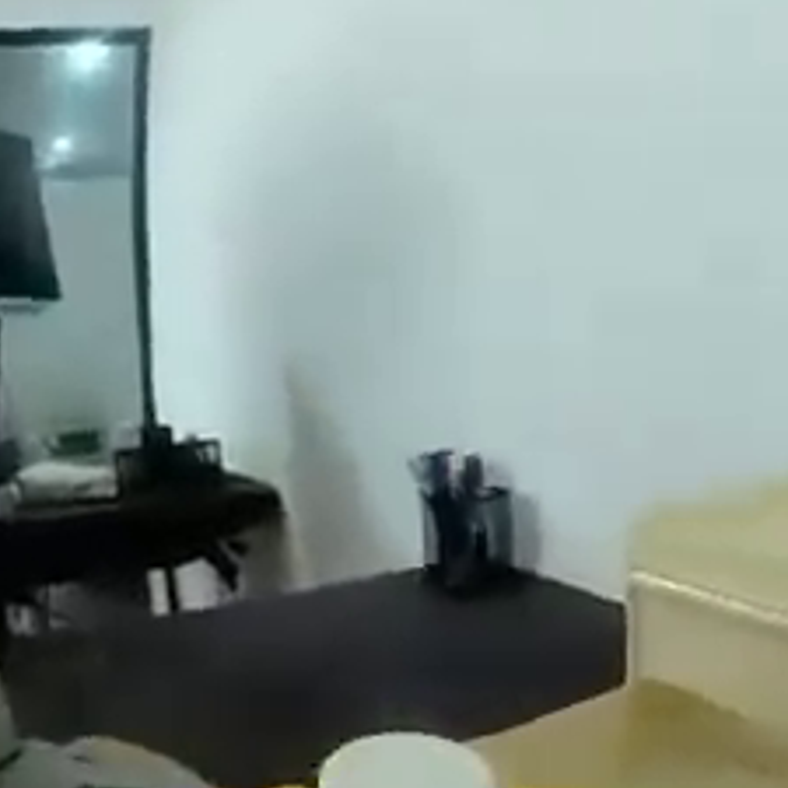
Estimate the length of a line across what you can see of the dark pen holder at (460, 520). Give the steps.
Actual size ~ 9.0 cm
Opposite edges: (425, 525), (512, 514)
Size in the image = sqrt((512 - 425)**2 + (525 - 514)**2) = 88 px
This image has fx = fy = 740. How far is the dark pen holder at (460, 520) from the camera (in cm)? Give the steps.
Depth = focal length * actual size / size in the image = 740 * 9.0 / 88 = 75.7 cm
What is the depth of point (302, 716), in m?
0.48
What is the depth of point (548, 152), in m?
0.67
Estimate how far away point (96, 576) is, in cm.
126.0
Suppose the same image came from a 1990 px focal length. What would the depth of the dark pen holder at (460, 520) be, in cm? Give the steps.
Depth = focal length * actual size / size in the image = 1990 * 9.0 / 88 = 203.5 cm
